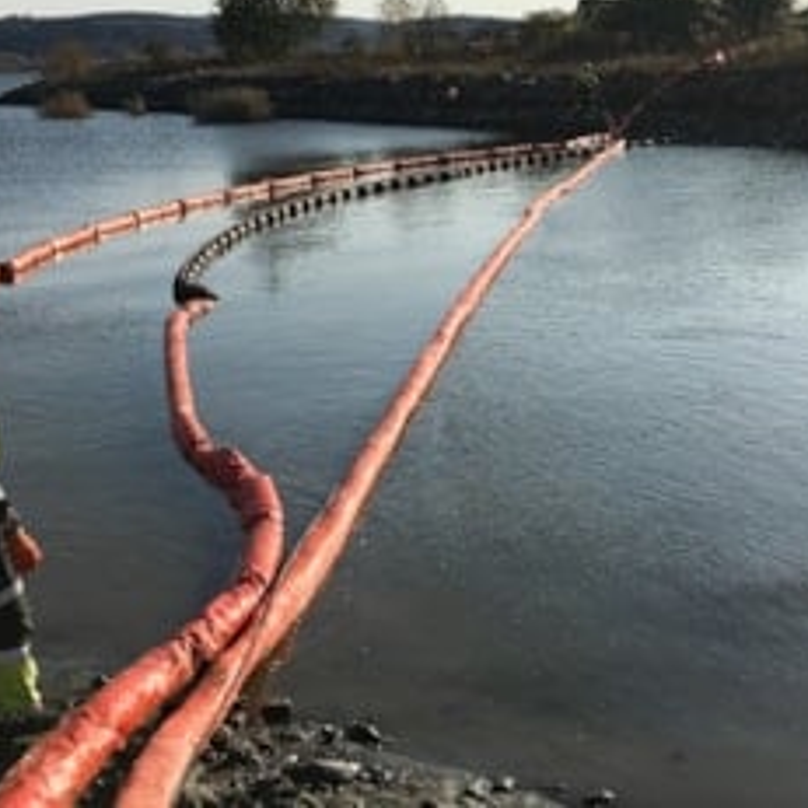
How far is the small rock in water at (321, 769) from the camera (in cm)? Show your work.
Opposite edges: (288, 771), (362, 771)
True size ~ 36.1 cm
Size in pixels = 362 - 288 = 74 px
Focal length ~ 1630 px
Distance from the camera = focal length * true size / size in pixels = 1630 * 36.1 / 74 = 795.2 cm
